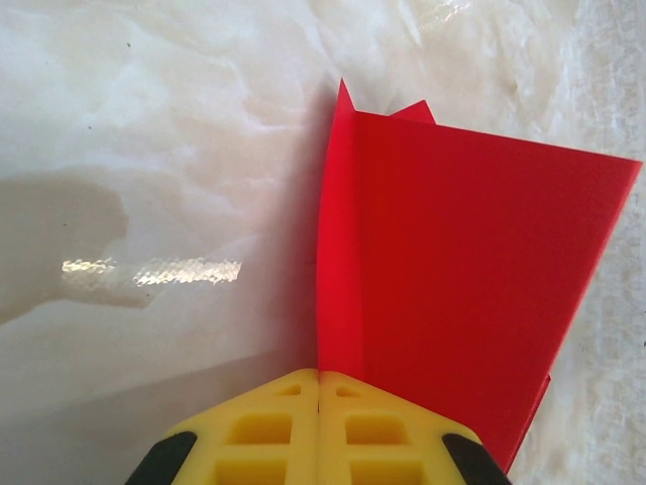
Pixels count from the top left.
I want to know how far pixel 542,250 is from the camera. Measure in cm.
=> 9 centimeters
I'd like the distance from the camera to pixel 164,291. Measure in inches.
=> 3 inches
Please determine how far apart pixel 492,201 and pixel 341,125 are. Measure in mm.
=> 49 millimeters
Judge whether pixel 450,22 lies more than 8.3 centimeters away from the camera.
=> yes
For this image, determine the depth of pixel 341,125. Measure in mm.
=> 119 millimeters
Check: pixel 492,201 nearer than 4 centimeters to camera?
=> no
